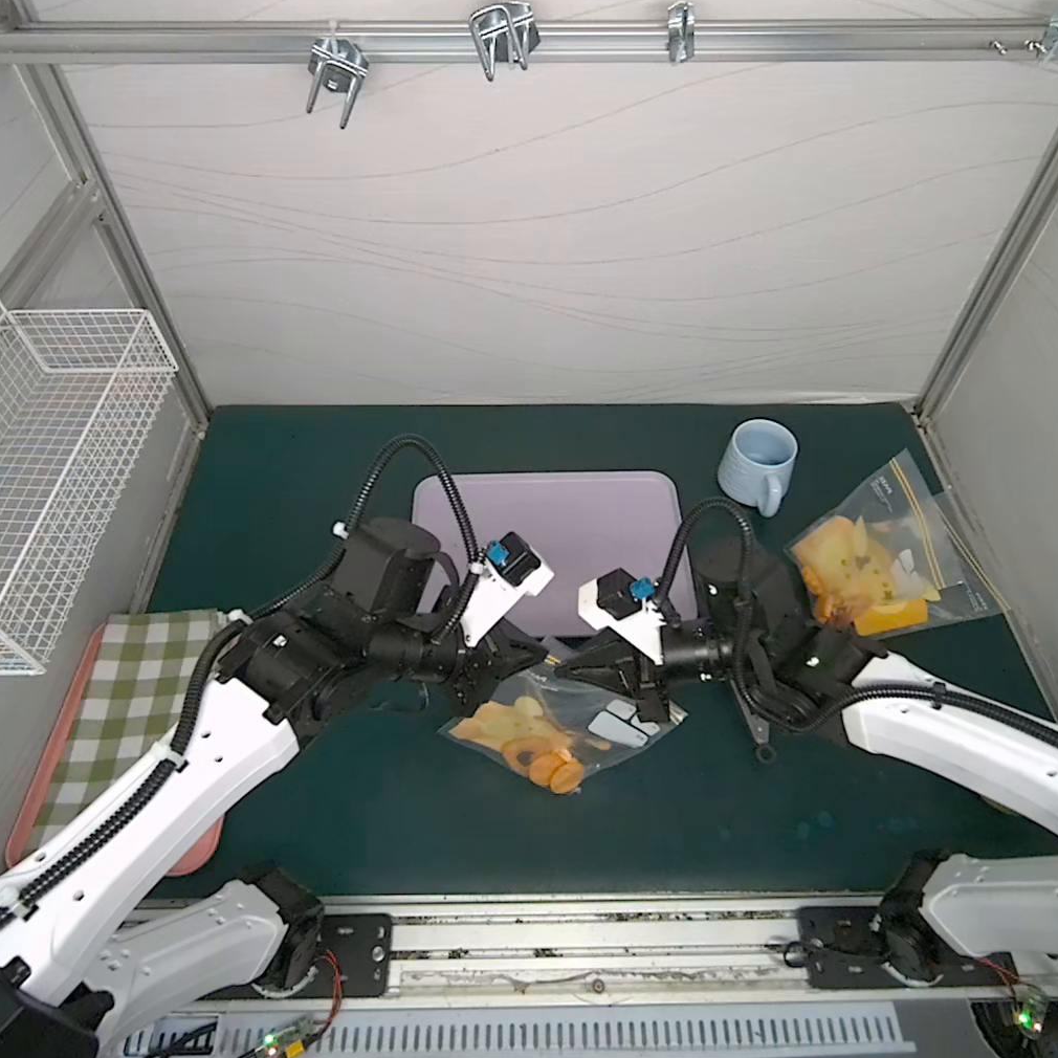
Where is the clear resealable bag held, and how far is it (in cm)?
(927, 571), 85.3 cm
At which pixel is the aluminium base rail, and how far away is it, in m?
(600, 947), 0.769 m
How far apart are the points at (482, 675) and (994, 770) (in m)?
0.360
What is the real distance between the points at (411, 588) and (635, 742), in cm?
34.9
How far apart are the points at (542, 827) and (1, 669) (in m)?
0.539
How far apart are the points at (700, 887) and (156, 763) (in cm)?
58.7
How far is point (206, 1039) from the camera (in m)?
0.733
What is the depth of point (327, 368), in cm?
121.7
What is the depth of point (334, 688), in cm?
50.9
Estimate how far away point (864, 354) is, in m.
1.183
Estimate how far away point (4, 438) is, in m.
0.765
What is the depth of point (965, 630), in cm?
98.7
